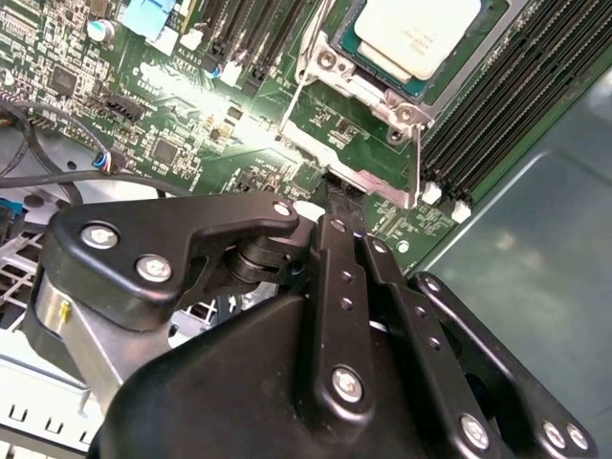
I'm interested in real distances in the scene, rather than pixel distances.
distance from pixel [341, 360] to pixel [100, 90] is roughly 0.19 meters
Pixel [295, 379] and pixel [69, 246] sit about 0.05 meters from each other.
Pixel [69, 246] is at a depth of 0.07 meters.
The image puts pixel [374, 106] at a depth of 0.18 meters.
